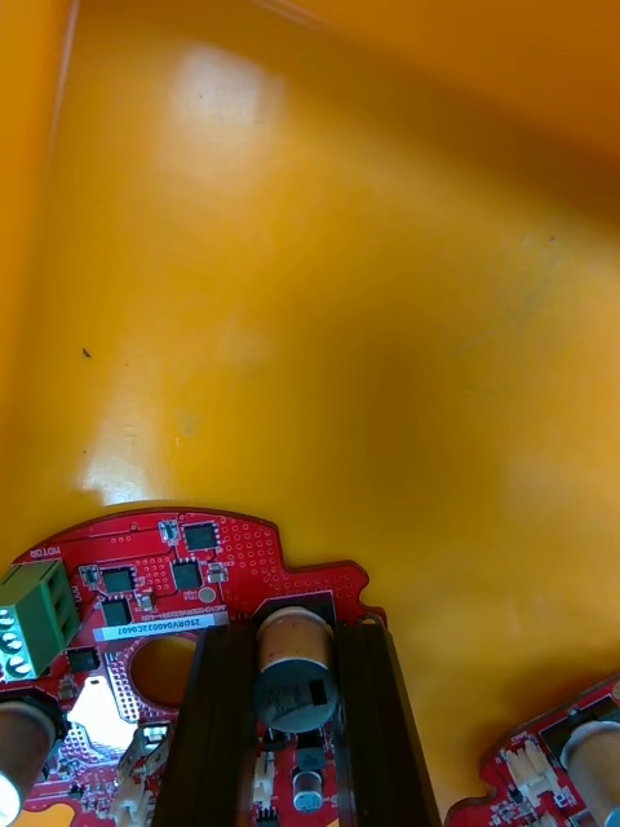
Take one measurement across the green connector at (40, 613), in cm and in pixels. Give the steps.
Physical size ≈ 2.1 cm
Endpoints: (40, 561), (40, 677)
Apparent size = 677 - 561 = 116 px
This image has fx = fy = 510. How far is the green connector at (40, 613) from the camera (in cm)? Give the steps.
Depth = focal length · physical size / apparent size = 510 · 2.1 / 116 = 9.2 cm
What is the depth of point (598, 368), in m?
0.086
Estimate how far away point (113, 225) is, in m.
0.080
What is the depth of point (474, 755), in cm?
12.2
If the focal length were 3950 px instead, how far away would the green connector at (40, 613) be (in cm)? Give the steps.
Depth = focal length · physical size / apparent size = 3950 · 2.1 / 116 = 71.5 cm
